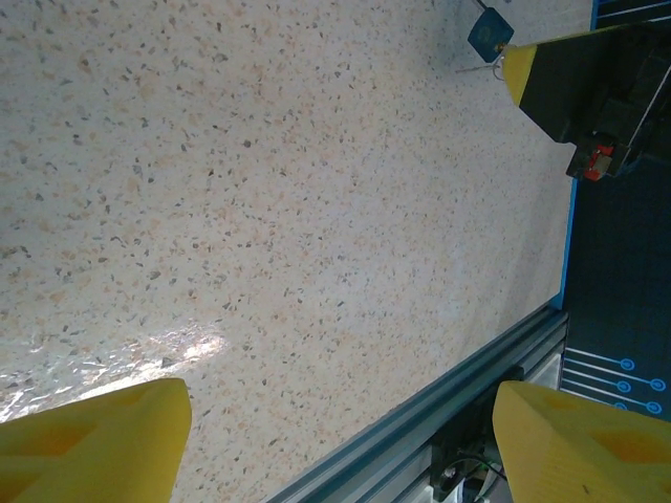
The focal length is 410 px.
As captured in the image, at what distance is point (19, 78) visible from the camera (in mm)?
124

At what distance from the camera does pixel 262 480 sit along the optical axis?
8.70 inches

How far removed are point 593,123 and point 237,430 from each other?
23.3cm

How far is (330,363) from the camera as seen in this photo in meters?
0.249

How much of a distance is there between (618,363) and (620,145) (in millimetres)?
556

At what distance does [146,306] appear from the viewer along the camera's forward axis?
0.162 metres

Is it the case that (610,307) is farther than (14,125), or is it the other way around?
(610,307)

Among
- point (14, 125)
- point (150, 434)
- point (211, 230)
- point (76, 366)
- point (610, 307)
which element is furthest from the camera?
point (610, 307)

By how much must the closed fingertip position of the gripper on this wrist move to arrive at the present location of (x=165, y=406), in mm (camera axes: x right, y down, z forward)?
(-36, -3, -11)

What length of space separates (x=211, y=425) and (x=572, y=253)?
0.631 meters

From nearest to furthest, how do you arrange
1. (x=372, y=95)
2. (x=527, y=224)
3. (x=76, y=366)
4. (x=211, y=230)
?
1. (x=76, y=366)
2. (x=211, y=230)
3. (x=372, y=95)
4. (x=527, y=224)

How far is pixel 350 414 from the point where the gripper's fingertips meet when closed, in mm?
193

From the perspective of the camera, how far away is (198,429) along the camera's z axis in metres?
0.188

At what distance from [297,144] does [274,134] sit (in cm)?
1.5

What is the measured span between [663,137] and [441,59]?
0.493 feet

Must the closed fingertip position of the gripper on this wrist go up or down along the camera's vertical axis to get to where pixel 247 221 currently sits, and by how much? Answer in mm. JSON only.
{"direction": "up", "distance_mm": 48}

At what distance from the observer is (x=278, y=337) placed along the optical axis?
21.5 centimetres

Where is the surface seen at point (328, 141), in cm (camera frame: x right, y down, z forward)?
(-0.4, -5.9, 22.2)

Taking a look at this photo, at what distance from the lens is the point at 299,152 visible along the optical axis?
208mm

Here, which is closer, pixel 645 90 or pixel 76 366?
pixel 76 366

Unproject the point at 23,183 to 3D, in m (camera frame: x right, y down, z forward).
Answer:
(-0.099, -0.021, 0.128)

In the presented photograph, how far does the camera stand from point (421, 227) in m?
0.303

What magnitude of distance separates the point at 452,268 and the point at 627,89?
0.179 metres

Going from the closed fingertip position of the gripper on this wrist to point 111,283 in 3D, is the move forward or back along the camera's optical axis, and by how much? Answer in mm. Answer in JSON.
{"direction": "forward", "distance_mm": 59}

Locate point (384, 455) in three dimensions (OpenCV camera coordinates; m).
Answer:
(0.037, 0.155, 0.309)

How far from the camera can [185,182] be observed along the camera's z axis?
0.167 meters

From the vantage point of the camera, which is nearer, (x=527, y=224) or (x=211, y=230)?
(x=211, y=230)
